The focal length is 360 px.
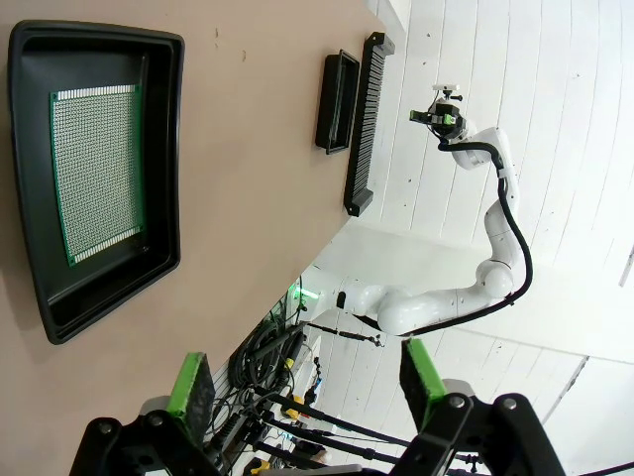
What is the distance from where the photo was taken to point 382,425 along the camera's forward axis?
269.3 cm

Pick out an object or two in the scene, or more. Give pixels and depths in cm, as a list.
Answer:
- green BCB [96,170]: 21.4 cm

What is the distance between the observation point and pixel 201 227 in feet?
1.180

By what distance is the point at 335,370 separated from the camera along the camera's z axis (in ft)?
8.676

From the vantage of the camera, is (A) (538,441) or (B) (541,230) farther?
(B) (541,230)

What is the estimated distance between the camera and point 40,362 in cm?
18.8

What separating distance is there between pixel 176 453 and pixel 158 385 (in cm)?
30.2

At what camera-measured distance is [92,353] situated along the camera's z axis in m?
0.240

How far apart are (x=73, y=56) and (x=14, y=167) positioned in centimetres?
8.0

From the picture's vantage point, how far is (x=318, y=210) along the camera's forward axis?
2.415 ft

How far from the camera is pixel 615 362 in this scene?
183.1 cm

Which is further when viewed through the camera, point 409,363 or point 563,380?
point 563,380

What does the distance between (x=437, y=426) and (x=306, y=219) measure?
1.979ft

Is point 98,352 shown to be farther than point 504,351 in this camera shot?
No

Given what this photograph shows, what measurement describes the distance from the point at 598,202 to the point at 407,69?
1.372 m

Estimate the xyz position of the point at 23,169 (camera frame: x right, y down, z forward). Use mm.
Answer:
(-161, -41, 147)

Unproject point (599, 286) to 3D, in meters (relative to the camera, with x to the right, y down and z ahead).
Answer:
(1.755, 0.266, 1.712)

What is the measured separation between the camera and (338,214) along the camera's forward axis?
35.51 inches
